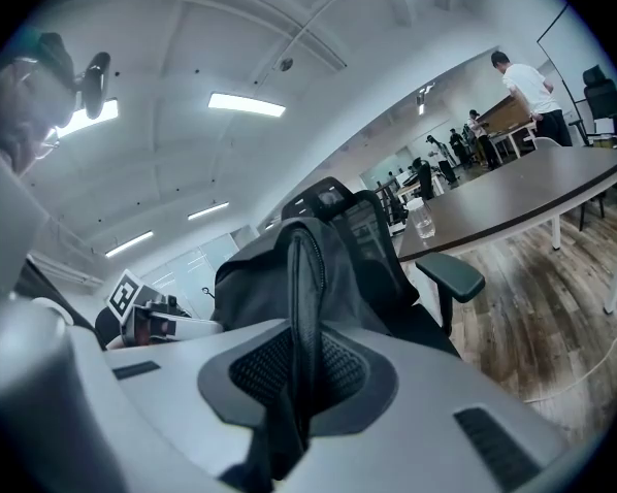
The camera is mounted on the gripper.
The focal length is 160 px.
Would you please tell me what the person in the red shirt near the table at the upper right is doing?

That person's shirt is white, not red; they are standing by the table.

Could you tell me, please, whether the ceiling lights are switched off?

No, they are lit.

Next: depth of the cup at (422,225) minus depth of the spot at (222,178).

around -3.51 m

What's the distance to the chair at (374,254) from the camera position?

around 0.65 m

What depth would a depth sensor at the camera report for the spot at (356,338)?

around 0.08 m

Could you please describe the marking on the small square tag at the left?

It has a black-and-white square pattern, like a printed marker code.

